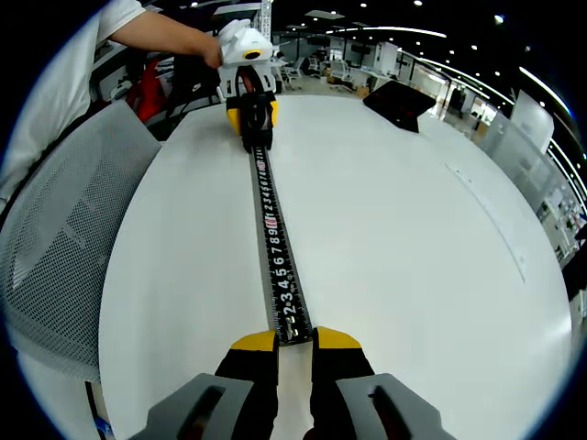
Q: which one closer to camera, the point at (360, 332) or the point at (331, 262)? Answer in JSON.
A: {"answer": "point at (360, 332)"}
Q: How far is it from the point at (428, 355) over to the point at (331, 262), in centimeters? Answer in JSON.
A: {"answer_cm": 12.7}
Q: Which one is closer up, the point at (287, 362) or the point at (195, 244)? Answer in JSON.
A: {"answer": "point at (287, 362)"}
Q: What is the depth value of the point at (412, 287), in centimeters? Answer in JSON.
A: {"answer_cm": 15.2}
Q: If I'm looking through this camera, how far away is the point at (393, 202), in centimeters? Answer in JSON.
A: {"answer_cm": 21.8}
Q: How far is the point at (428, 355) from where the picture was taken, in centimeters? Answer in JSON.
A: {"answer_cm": 11.3}
